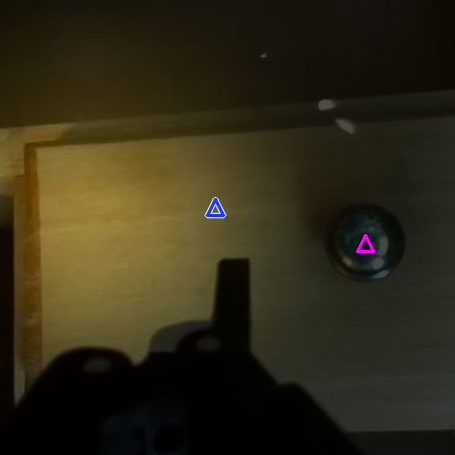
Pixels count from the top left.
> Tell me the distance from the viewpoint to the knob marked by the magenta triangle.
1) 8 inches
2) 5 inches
1) 8 inches
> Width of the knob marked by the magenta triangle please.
1 inch
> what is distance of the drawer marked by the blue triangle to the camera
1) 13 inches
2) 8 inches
2) 8 inches
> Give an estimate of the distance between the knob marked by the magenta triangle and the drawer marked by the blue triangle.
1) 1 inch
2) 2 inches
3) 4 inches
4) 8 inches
2) 2 inches
